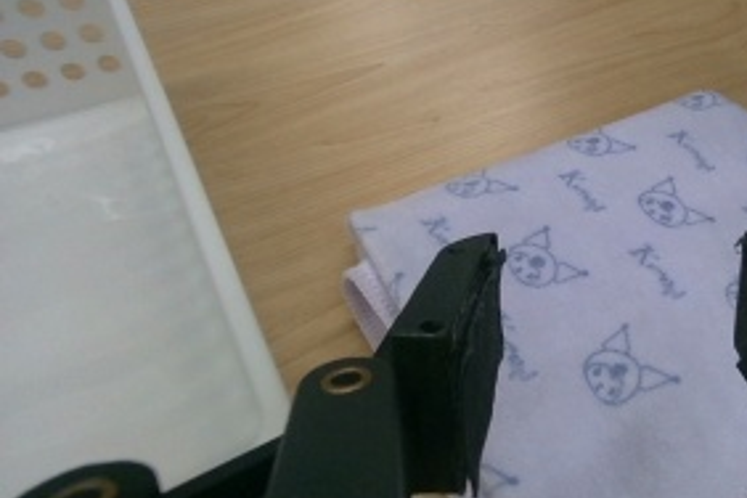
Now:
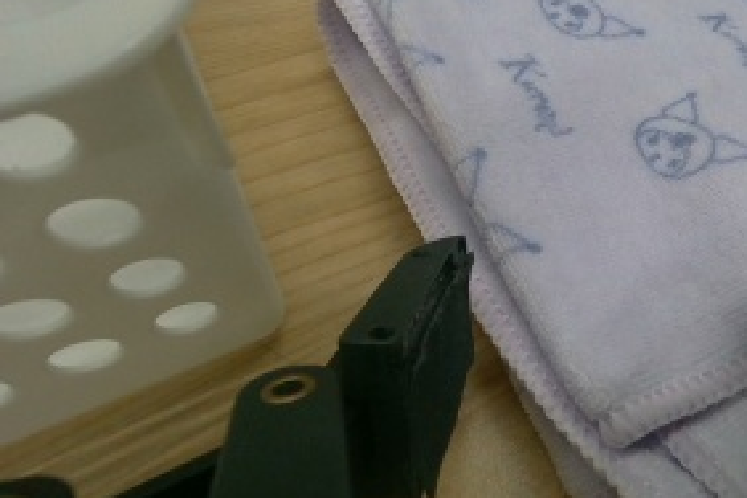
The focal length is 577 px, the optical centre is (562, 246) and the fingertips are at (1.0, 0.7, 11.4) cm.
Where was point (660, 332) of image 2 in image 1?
out of view
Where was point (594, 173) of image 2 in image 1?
[554, 408]
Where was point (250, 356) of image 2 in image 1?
out of view
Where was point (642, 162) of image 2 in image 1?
[590, 392]
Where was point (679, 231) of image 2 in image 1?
[618, 451]
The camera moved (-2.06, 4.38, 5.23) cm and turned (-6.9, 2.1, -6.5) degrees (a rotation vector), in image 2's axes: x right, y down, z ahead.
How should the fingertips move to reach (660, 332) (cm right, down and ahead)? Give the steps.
In image 1: out of view, so can't triangulate
Estimated depth: about 11.0 cm
Right of the camera = (x - centre x) * depth / focal length = (660 - 562) * 11.0 / 577 = 1.9 cm
Down from the camera = (y - centre y) * depth / focal length = (332 - 246) * 11.0 / 577 = 1.6 cm
Offset = (right, down, depth) - fingertips = (1.9, 1.6, 11.0) - (1.0, 0.7, 11.4) = (0.9, 0.9, -0.4) cm
Would the fingertips close on that exact spot? yes
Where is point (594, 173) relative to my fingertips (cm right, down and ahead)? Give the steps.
In image 1: (554, 408)
Lens distortion: small
Without the rotation = (554, 408) rotated by (6.9, -2.1, 6.5) degrees = (519, 332)
Shift in y = 332 - 173 = 159 px
Pixels from centre = 332 - 246 = 86 px
Depth = (focal length * move down - pixels from centre * move ahead) / shift = (577 * 4.38 - 86 * 5.23) / 159 = (2527.26 - 449.78) / 159 = 2077.48 / 159 = 13.1 cm
Right of the camera = (x - centre x) * depth / focal length = (594 - 562) * 13.1 / 577 = 0.7 cm
Down from the camera = (y - centre y) * depth / focal length = (173 - 246) * 13.1 / 577 = -1.7 cm
Offset = (right, down, depth) - fingertips = (0.7, -1.7, 13.1) - (1.0, 0.7, 11.4) = (-0.3, -2.4, 1.7) cm
Would the fingertips close on that exact spot? no
